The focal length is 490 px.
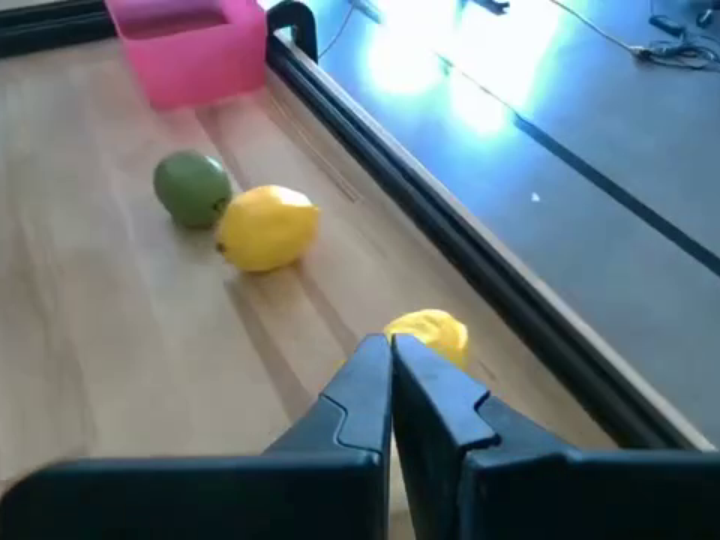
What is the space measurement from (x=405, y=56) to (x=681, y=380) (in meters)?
1.94

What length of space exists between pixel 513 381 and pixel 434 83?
2.27m

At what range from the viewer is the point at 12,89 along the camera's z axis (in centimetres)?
46.2

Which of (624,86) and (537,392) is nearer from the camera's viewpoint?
(537,392)

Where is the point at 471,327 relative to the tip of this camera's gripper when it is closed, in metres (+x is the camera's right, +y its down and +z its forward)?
(0.059, 0.016, 0.187)

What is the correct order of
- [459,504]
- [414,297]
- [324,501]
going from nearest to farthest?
[324,501] → [459,504] → [414,297]

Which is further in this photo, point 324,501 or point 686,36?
point 686,36

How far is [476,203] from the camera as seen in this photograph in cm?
172.3

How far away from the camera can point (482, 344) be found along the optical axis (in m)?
0.29

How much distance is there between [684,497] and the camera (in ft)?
0.12

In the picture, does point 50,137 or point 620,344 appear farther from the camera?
point 620,344

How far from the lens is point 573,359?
269mm

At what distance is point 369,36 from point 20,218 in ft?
8.64

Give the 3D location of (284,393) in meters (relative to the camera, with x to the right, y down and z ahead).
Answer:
(-0.041, 0.067, 0.263)

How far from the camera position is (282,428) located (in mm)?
250

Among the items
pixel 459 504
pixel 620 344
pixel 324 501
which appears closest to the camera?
pixel 324 501

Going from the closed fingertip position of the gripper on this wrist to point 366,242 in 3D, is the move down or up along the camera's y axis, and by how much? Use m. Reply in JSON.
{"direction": "up", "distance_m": 0.038}

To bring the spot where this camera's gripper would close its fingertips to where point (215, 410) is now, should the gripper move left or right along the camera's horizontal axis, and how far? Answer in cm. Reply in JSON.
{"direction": "left", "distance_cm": 8.5}

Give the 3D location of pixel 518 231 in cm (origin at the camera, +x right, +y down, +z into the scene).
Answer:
(52.7, -12.7, 163.0)

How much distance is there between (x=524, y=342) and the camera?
290mm

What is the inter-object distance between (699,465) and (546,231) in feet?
5.62

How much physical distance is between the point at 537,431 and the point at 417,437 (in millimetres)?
21

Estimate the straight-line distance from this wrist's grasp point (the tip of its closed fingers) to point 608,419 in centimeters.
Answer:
19.9

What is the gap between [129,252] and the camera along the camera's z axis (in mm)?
327

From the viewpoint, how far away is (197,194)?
0.32 metres

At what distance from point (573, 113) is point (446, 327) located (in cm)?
223.3

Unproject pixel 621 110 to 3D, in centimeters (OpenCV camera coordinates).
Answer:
(116.9, -71.3, 218.2)
